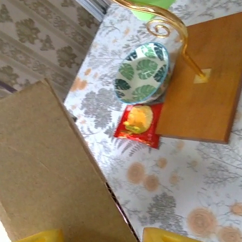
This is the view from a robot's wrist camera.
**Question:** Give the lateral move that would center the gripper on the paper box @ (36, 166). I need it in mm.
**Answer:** Estimate: 26 millimetres to the left.

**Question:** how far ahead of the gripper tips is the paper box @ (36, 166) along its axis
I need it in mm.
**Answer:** 14 millimetres along the approach axis.

